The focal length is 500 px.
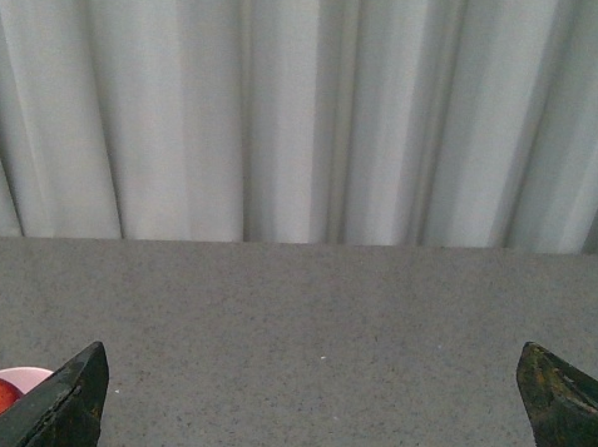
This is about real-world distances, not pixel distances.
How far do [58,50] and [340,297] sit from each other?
0.44 m

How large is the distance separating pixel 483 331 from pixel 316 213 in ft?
0.89

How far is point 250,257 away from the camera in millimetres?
672

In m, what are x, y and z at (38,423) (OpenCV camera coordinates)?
(-0.039, 0.030, 0.071)

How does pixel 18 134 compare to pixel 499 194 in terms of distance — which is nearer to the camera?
pixel 18 134

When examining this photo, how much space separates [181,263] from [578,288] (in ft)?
1.66

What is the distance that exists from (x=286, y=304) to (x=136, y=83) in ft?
1.07

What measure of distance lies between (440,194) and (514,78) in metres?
0.18

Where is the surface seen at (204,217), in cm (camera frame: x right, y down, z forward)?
(-13.3, -0.9, 69.6)

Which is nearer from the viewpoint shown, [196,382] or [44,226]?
[196,382]

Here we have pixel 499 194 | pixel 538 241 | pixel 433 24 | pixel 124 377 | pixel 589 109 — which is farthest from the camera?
pixel 538 241

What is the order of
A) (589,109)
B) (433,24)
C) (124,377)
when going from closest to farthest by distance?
(124,377), (433,24), (589,109)

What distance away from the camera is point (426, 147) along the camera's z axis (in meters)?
0.69

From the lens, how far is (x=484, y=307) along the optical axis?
0.60m

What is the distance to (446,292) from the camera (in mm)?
626

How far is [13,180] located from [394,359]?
1.807 feet

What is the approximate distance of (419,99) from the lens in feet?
2.09

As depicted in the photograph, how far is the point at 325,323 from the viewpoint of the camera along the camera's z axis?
558mm

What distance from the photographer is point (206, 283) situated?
2.009 ft

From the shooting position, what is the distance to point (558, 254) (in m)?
0.72

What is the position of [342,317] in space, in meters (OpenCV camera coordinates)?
(0.049, 0.107, 0.569)

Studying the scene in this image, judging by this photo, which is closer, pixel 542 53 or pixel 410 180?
pixel 542 53

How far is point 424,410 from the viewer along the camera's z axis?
0.46 metres
